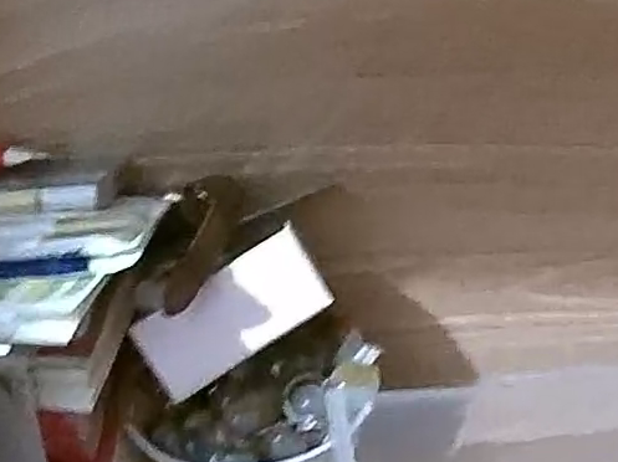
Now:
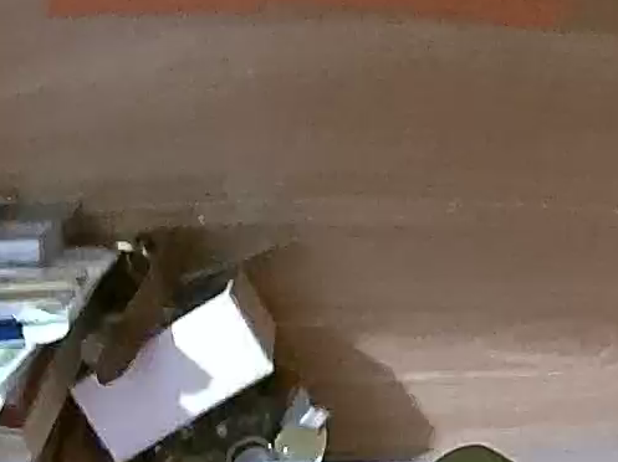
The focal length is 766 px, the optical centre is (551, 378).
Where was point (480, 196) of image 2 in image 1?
[519, 141]
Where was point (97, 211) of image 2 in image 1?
[146, 164]
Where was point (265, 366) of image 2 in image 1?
[324, 300]
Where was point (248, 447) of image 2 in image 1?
[303, 384]
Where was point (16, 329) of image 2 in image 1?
[82, 263]
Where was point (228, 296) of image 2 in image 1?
[288, 232]
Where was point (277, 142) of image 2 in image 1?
[325, 91]
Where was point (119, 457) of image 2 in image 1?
[177, 397]
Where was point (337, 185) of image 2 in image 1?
[383, 132]
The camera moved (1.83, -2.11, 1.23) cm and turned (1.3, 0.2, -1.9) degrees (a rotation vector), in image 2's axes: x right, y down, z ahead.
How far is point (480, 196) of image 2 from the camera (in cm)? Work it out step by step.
Match in image 1: (519, 141)
Lens distortion: too large to triangulate
Depth by eye ≈ 32.3 cm
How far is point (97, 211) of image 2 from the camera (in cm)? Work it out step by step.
Match in image 1: (146, 164)
Lens distortion: too large to triangulate
Depth by eye ≈ 27.3 cm
